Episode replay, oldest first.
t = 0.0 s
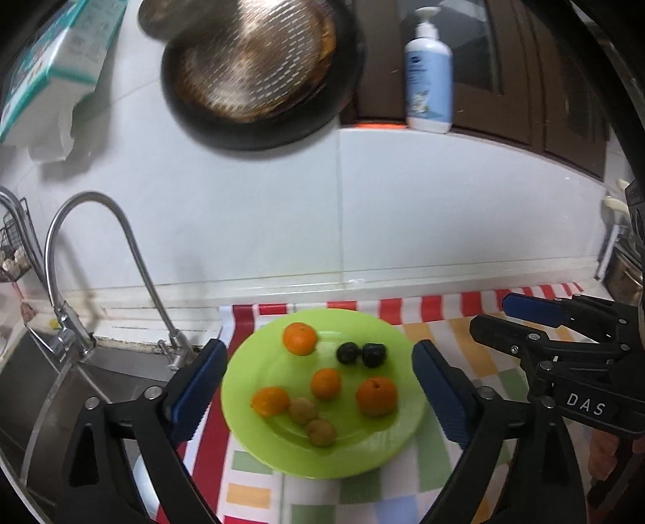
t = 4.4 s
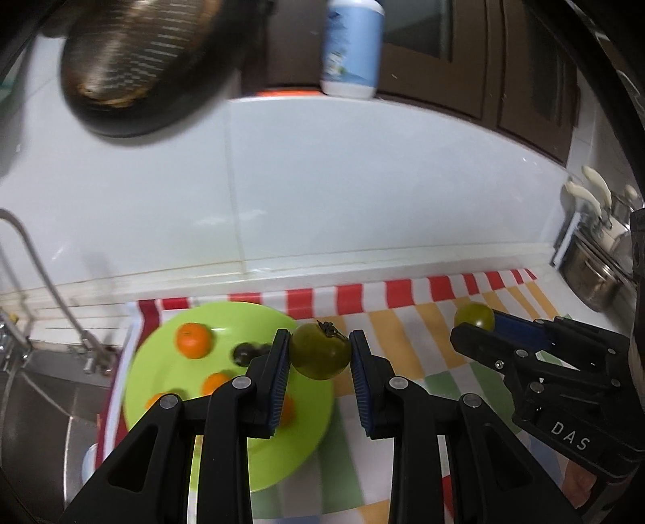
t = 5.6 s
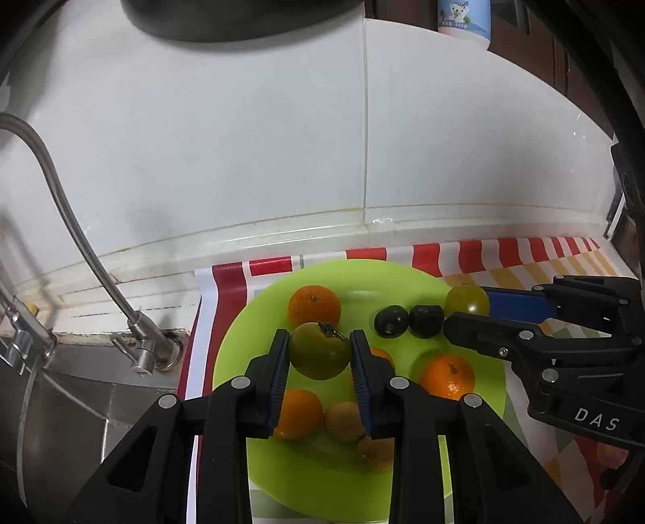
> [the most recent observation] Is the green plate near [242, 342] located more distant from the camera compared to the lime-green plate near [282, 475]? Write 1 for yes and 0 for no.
1
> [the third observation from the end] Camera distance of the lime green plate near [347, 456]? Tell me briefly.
The depth is 170 millimeters.
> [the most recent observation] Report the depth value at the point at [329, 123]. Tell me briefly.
Roughly 176 millimeters.
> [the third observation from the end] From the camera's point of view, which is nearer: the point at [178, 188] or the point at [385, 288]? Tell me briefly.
the point at [178, 188]
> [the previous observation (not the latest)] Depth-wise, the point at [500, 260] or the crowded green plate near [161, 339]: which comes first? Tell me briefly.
That would be the crowded green plate near [161, 339].
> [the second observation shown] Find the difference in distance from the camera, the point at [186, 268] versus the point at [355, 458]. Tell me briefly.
by 108 millimeters
